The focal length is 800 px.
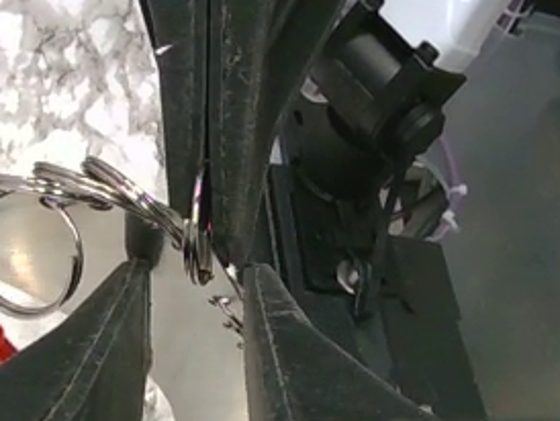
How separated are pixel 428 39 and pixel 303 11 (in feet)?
1.030

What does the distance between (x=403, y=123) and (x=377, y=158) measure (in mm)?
53

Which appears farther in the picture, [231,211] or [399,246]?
[399,246]

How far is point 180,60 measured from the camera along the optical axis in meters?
0.136

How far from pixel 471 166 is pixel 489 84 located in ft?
0.408

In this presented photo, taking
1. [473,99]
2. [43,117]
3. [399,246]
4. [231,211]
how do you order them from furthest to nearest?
[473,99] > [399,246] > [43,117] > [231,211]

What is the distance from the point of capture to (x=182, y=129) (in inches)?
5.50

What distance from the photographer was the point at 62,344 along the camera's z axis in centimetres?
10.0

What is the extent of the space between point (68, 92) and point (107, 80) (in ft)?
0.114

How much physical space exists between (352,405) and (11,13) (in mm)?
577

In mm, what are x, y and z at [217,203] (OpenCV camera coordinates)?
(-11, -1, 144)

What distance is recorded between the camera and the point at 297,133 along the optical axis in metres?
0.597

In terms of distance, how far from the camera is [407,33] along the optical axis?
47.3 cm

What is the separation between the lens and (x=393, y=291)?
55.7cm

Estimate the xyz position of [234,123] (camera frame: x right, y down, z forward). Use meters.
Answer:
(-0.008, -0.015, 0.138)

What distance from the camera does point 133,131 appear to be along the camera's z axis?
563mm

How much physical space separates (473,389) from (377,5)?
0.828ft

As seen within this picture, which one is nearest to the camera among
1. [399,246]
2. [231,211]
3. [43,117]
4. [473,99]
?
[231,211]

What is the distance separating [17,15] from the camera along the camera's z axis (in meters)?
0.594

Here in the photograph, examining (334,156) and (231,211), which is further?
(334,156)

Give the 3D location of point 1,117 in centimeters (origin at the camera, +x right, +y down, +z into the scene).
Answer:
(-18.8, -6.3, 52.7)

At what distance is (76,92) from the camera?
56.7cm

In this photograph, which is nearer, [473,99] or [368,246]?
[368,246]
